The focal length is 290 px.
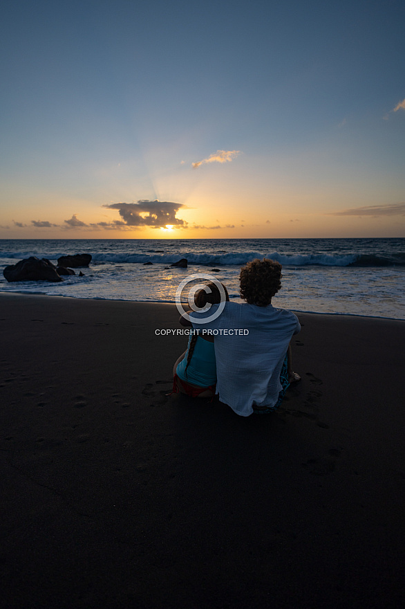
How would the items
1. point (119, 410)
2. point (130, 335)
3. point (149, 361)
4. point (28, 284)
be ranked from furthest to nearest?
point (28, 284) → point (130, 335) → point (149, 361) → point (119, 410)

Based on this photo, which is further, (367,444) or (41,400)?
(41,400)

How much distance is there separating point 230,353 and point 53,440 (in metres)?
1.51

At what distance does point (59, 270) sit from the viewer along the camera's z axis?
14703 mm

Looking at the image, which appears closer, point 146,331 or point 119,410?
point 119,410

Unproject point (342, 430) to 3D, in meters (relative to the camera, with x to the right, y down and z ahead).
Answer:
(1.16, 1.04, 2.41)

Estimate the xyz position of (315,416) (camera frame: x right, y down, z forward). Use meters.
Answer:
(1.01, 1.00, 2.60)

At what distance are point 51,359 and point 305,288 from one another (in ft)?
28.8

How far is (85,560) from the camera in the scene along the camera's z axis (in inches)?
55.6

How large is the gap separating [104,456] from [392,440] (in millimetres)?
2216

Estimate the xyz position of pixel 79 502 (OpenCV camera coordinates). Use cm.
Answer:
(-73, 117, 172)

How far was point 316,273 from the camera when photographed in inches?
640

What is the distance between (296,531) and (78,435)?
1.67 meters

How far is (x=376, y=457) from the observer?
2.12m

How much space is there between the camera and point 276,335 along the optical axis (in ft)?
7.34

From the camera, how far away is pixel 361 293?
904 cm

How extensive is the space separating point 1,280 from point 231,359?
13376mm

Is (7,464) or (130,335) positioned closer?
(7,464)

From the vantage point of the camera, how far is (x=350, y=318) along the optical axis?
5973 mm

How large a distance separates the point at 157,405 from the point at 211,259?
25.4 m

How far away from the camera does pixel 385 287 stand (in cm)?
1024

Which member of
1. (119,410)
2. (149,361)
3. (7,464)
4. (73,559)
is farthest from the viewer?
(149,361)

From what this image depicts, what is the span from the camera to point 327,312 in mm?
6543
